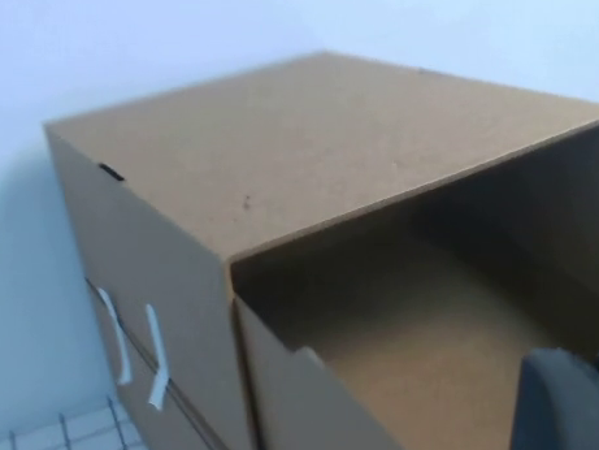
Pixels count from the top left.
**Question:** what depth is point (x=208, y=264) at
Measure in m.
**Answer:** About 0.379 m

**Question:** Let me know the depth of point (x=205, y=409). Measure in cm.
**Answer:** About 47.0 cm

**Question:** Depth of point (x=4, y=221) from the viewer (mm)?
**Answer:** About 671 mm

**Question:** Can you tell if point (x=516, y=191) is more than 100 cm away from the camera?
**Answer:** Nope

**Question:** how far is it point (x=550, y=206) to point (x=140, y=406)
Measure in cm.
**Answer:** About 36.1 cm

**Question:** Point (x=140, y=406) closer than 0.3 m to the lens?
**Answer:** Nope

